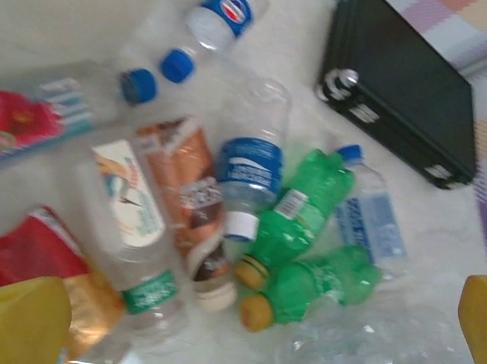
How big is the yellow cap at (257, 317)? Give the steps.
Real size ≈ 2.8 cm
Edge pixels: (251, 297), (262, 330)
Size in pixels = √((262 - 251)² + (330 - 297)²) = 35 px
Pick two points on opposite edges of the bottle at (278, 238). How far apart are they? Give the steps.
Real size ≈ 15.9 cm
Edge pixels: (245, 282), (341, 158)
Size in pixels = √((341 - 245)² + (282 - 158)²) = 157 px
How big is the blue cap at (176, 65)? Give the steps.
Real size ≈ 2.9 cm
Edge pixels: (166, 55), (188, 77)
Size in pixels = √((188 - 166)² + (77 - 55)²) = 31 px
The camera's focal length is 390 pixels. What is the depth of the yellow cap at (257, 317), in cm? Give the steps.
Depth = focal length × real size / size in pixels = 390 × 2.8 / 35 = 31.2 cm
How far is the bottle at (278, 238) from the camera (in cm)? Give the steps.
Depth = focal length × real size / size in pixels = 390 × 15.9 / 157 = 39.5 cm
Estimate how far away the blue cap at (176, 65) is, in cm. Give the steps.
Depth = focal length × real size / size in pixels = 390 × 2.9 / 31 = 36.5 cm
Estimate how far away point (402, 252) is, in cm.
44.3
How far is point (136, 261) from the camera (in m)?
0.274
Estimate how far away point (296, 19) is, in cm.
55.5
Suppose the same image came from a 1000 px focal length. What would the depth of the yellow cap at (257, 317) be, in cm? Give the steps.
Depth = focal length × real size / size in pixels = 1000 × 2.8 / 35 = 80.0 cm
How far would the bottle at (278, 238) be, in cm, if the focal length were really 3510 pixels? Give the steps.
Depth = focal length × real size / size in pixels = 3510 × 15.9 / 157 = 355.5 cm
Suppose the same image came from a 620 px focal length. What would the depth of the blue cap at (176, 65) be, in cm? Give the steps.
Depth = focal length × real size / size in pixels = 620 × 2.9 / 31 = 58.0 cm
